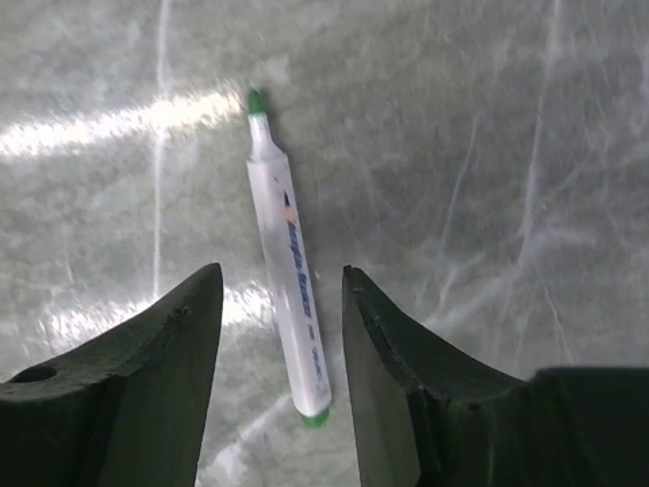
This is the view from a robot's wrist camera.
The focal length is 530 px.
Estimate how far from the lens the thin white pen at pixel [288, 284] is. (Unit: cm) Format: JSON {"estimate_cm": 16.9}
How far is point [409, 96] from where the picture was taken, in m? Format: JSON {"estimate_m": 0.156}
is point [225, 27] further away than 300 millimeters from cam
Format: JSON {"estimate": false}
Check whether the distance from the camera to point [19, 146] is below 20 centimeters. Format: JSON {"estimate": true}
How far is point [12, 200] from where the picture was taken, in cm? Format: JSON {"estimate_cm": 17.4}
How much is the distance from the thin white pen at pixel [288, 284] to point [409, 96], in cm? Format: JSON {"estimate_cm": 6.8}
